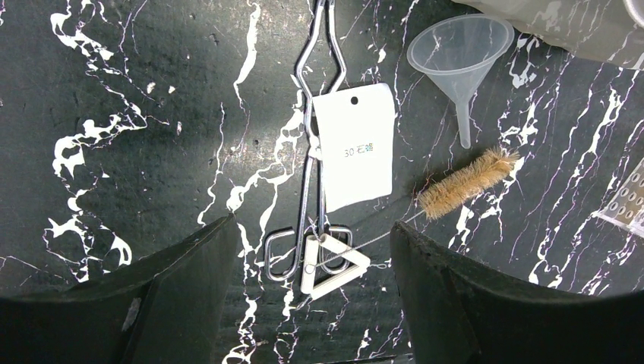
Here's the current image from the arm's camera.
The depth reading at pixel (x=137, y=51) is 18.9 cm.
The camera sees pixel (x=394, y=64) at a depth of 23.8 cm.
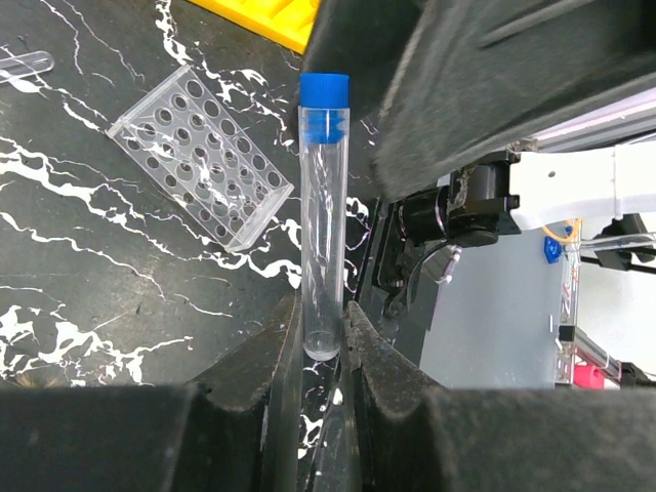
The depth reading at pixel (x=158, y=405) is 3.3 cm.
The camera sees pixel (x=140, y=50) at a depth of 35.3 cm.
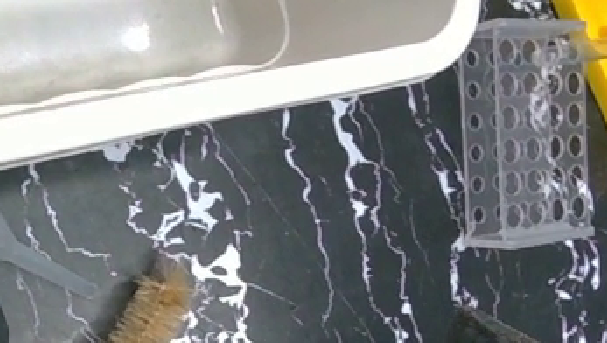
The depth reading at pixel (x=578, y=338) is 53.3 cm.
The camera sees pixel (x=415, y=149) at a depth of 45.6 cm.
